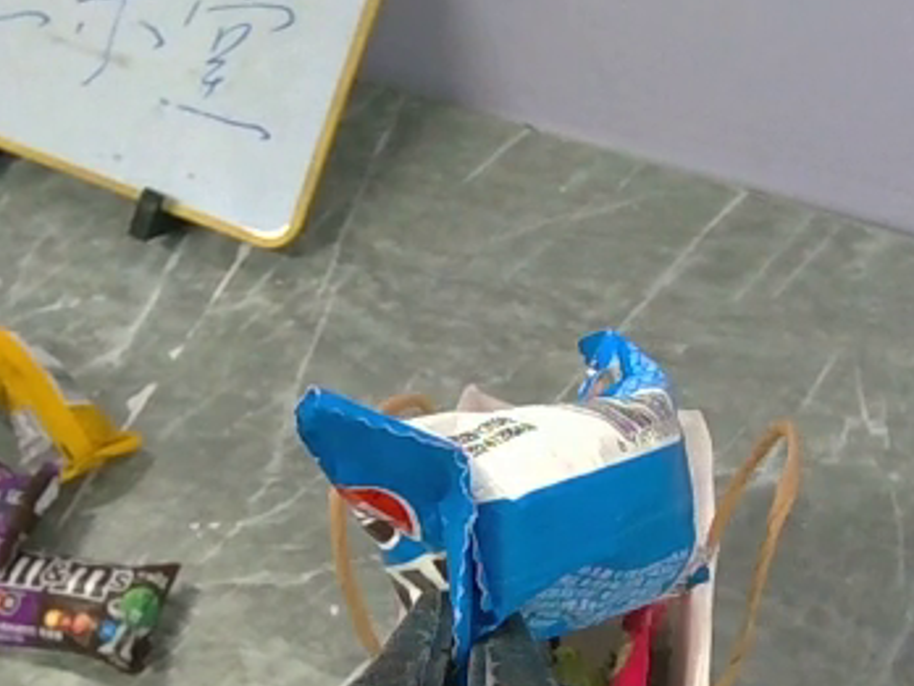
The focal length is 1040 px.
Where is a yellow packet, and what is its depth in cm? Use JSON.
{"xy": [53, 419], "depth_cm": 55.1}
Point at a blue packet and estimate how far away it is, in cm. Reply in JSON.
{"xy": [550, 513], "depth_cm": 13.9}
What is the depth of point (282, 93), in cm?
61.1
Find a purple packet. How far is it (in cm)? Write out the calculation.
Pixel: (35, 603)
Opposite edges: (39, 648), (53, 557)
Apparent span = √((53 - 39)² + (648 - 557)²) = 92 px
Actual span ≈ 4.7 cm
Distance from the camera = focal length · actual span / apparent span = 1040 · 4.7 / 92 = 53.1 cm
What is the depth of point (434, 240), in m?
0.647
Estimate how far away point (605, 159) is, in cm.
67.7
